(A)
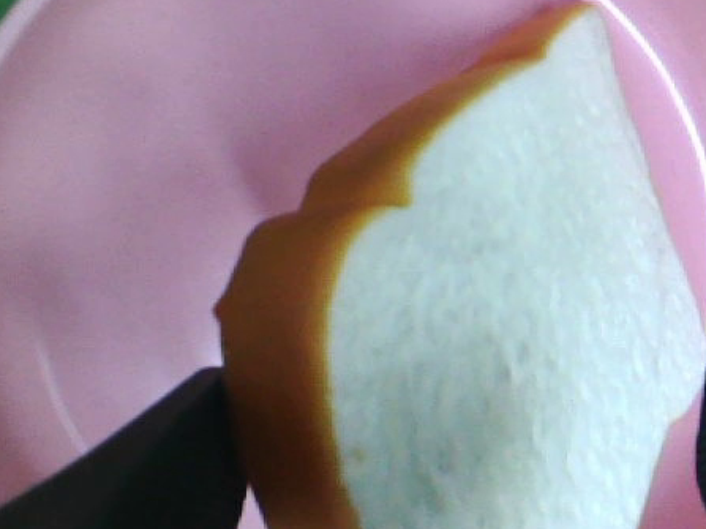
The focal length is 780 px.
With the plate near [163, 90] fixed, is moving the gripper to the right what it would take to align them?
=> No.
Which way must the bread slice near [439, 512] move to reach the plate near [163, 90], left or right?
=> Left.
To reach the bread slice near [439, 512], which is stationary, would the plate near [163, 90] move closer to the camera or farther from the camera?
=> Closer.
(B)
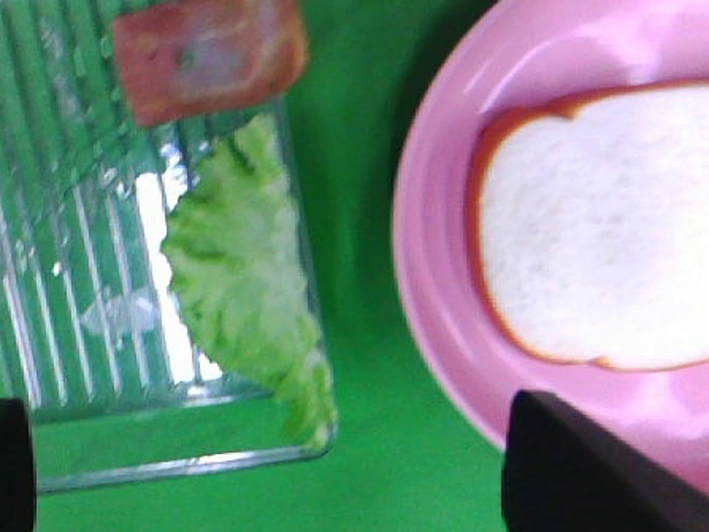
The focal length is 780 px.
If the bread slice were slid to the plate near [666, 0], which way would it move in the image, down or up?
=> Up.
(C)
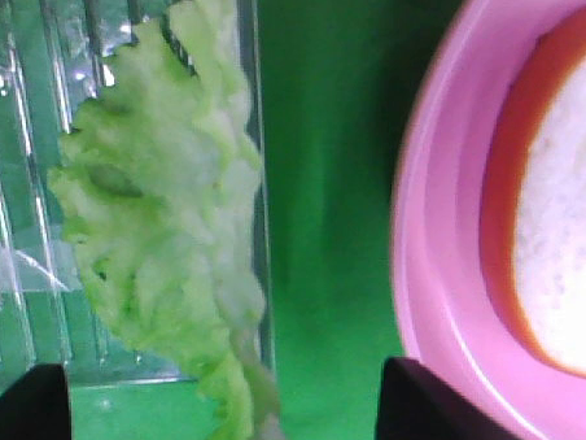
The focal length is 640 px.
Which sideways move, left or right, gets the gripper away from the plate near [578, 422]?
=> Left.
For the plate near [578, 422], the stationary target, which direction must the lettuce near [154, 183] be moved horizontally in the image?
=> Right.
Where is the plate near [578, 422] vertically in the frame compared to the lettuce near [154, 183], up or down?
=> Down.
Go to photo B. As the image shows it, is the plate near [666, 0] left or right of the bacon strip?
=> Right.
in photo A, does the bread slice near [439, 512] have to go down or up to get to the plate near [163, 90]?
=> Up.
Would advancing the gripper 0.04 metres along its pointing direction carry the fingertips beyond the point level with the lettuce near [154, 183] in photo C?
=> No.
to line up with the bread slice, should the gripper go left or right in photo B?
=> Right.
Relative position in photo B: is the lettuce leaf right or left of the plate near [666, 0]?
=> Left.
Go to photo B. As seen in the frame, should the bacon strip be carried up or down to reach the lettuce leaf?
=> Down.
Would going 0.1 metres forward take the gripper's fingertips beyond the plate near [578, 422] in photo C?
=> Yes.
